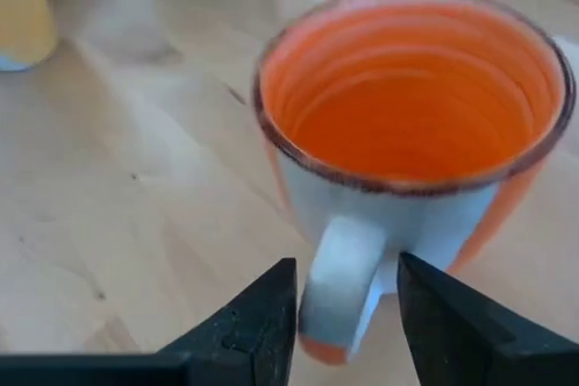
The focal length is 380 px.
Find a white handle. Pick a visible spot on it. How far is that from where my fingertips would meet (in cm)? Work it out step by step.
Where the fingertips would meet: pixel (350, 274), depth ≈ 10.9 cm
White handle: pixel (341, 298), depth ≈ 9.4 cm
Forward = object depth − fingertip depth = 9.4 − 10.9 = -1.5 cm
Right of the fingertips ≈ -0.4 cm
Down from the fingertips ≈ 0.3 cm
Straight-line distance = √(forward² + right² + down²) = √((-1.5)² + (-0.4)² + 0.3²) = 1.6 cm
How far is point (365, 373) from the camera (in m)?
0.16
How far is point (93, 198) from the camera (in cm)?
22.8
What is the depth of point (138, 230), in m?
0.21
